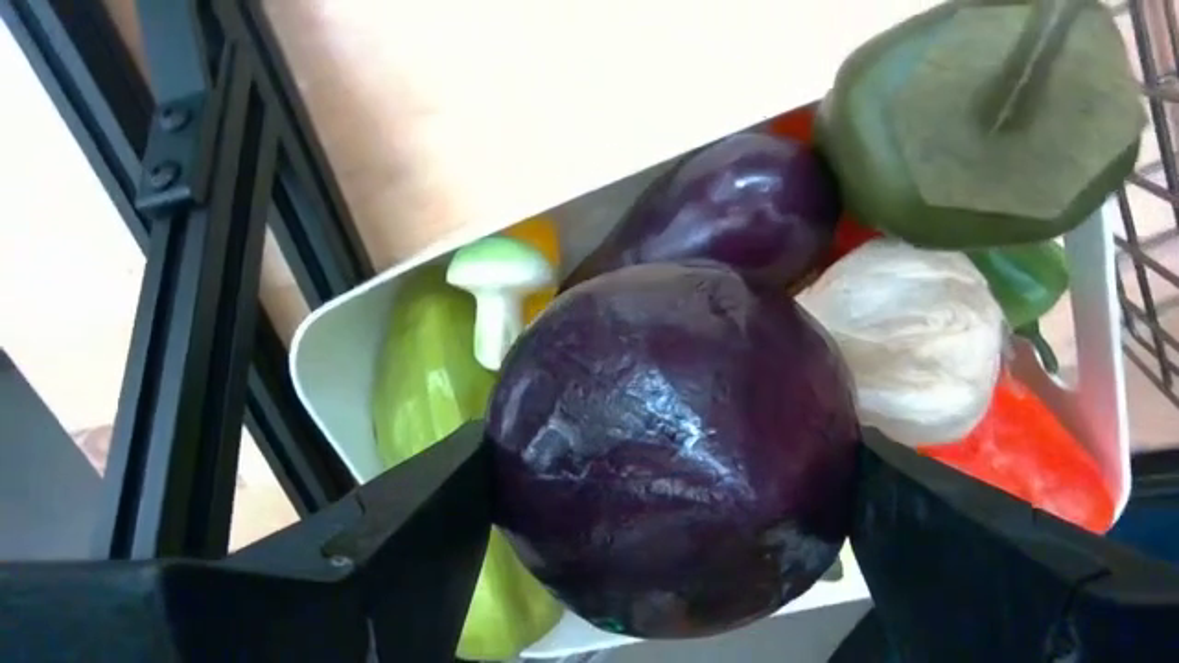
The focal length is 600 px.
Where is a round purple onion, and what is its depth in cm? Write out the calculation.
Position in the image: (673, 442)
Opposite edges: (494, 450), (855, 450)
Size in pixels = 855 − 494 = 361 px
Actual size ≈ 5.5 cm
Distance = focal length × actual size ÷ size in pixels = 600 × 5.5 ÷ 361 = 9.1 cm
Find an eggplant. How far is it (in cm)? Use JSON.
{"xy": [739, 194], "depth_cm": 13.8}
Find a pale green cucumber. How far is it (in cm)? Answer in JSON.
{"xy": [424, 369], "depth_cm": 16.8}
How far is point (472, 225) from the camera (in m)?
0.223
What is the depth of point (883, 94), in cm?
8.1
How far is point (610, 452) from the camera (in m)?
0.085
